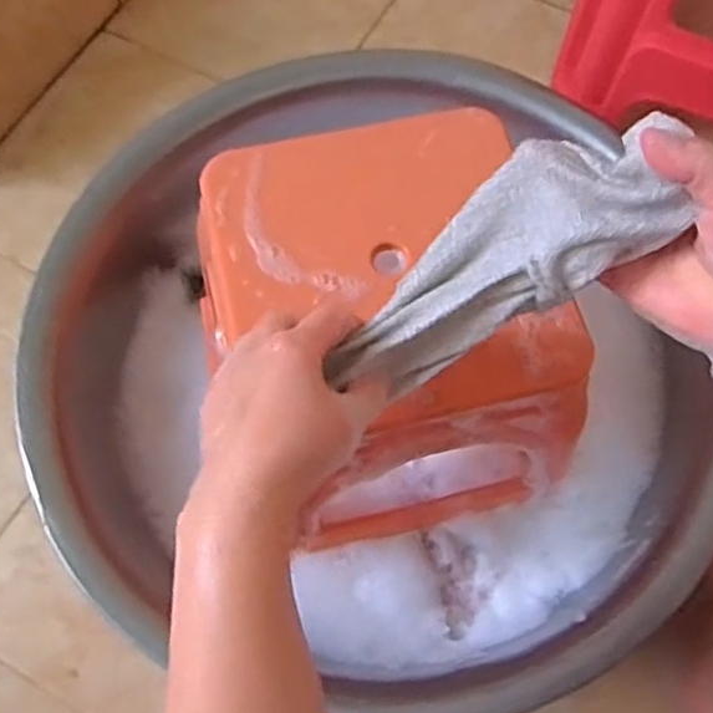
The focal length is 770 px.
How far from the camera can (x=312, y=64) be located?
70.6 cm

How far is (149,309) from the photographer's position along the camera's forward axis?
0.707 metres

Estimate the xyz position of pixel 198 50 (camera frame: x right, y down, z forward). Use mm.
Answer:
(-184, -364, 905)

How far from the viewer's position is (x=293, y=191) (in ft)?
1.689

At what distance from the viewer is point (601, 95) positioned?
81.6 cm

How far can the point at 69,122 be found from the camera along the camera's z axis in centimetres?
87.3

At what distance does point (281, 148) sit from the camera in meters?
0.528

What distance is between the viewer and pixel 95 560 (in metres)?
0.537

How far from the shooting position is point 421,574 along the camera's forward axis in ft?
2.040

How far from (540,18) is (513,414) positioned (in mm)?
655

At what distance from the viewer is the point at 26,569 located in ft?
2.259

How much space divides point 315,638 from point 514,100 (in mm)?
488

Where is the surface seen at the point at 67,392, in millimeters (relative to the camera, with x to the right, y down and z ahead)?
(-221, 26, 607)

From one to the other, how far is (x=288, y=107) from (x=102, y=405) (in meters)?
0.313

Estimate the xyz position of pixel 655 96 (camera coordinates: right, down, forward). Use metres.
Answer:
(0.310, -0.271, 0.771)

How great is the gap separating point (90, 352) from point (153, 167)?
0.169 m
